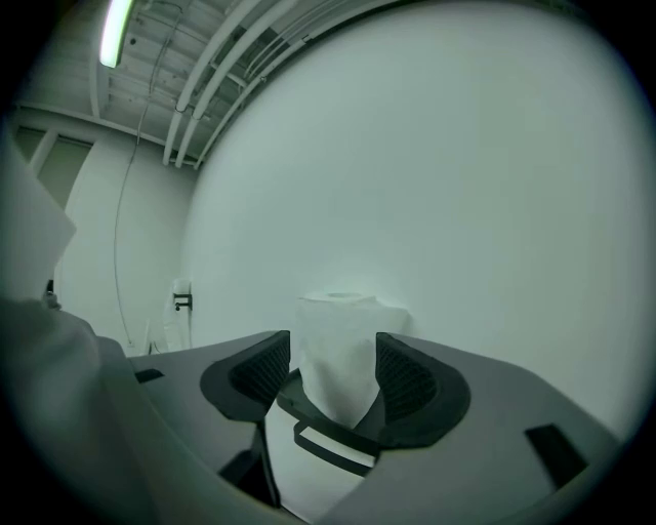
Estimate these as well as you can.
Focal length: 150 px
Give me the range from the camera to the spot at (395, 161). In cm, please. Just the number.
17.9

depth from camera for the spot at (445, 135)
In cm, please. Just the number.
14.2

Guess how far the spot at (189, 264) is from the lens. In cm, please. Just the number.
90.2

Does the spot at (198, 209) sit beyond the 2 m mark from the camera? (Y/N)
N

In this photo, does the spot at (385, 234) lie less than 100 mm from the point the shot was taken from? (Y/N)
N

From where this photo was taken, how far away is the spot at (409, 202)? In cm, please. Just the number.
16.5

